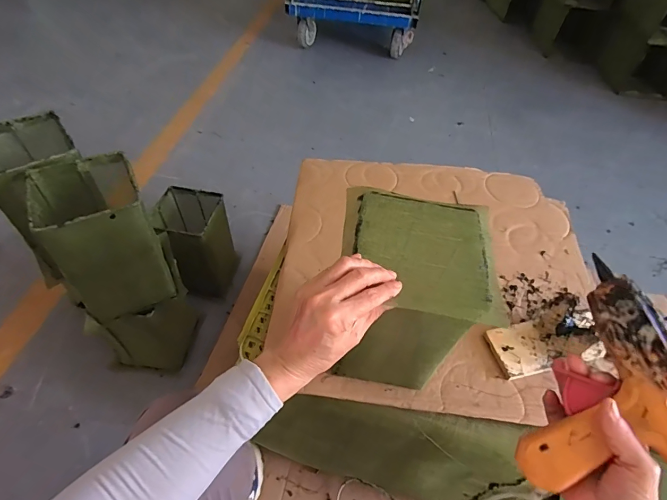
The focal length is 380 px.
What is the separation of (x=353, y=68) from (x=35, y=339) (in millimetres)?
1774

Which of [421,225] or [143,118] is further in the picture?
[143,118]

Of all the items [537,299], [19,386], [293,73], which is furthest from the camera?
[293,73]

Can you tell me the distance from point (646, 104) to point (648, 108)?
0.044 m

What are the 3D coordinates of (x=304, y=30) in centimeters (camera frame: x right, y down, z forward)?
(-15.3, -114.2, 198.2)

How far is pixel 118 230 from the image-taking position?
572 mm

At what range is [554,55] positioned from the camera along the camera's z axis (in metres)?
2.128

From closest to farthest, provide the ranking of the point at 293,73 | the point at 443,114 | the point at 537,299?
1. the point at 537,299
2. the point at 443,114
3. the point at 293,73

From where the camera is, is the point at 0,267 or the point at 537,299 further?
the point at 0,267

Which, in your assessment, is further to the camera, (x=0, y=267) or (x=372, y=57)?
(x=372, y=57)

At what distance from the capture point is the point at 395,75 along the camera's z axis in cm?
193.7

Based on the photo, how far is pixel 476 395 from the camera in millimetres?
562

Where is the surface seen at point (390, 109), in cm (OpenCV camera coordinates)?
(25.6, -63.8, 172.5)

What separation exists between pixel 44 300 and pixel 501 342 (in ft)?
3.587

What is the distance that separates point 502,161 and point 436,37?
1198 mm

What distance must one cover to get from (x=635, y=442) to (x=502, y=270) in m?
0.428

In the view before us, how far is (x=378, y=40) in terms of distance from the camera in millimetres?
1957

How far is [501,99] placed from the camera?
1807 millimetres

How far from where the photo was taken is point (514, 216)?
79.6 cm

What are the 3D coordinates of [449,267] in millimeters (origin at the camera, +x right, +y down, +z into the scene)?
(119, 18, 392)

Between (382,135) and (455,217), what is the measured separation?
1214 mm

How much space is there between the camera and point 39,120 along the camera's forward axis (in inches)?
26.82

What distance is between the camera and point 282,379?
1.164ft
